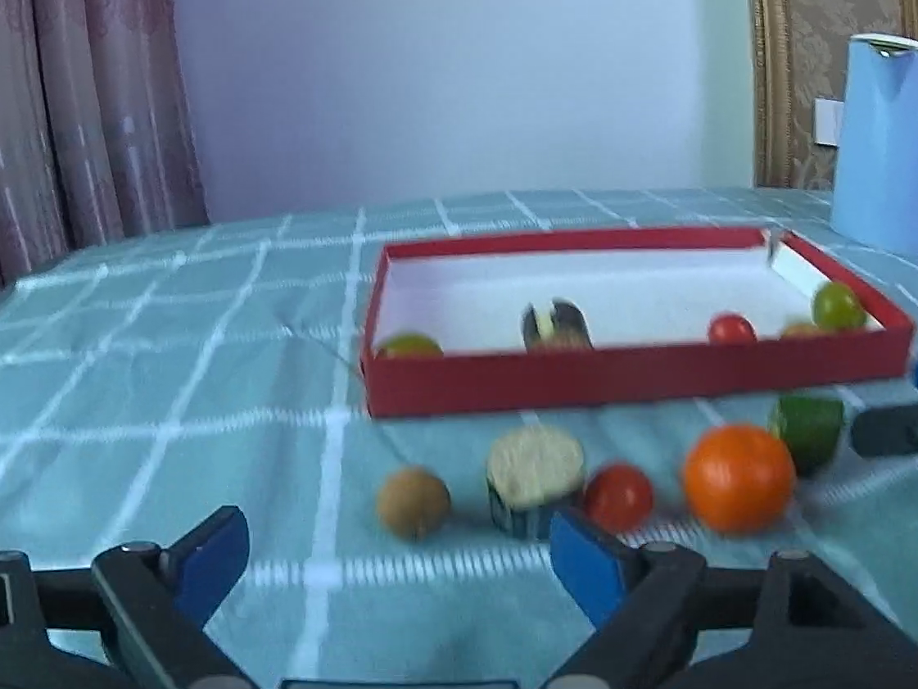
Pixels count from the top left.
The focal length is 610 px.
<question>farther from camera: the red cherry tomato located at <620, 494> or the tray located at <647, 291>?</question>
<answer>tray</answer>
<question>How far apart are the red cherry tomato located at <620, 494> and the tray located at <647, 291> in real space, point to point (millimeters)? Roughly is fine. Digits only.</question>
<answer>241</answer>
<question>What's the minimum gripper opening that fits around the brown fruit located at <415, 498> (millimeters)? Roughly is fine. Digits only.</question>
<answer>26</answer>
